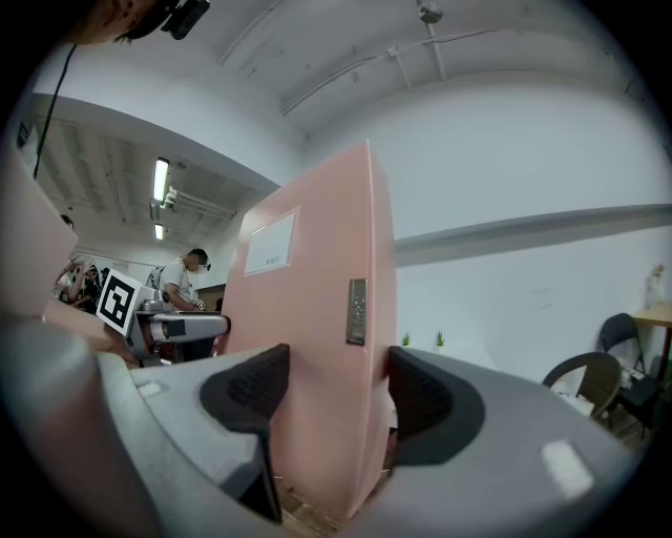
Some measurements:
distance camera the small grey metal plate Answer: Somewhere near 81 millimetres.
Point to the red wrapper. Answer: I can't spot any red wrapper.
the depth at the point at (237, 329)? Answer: About 128 millimetres.
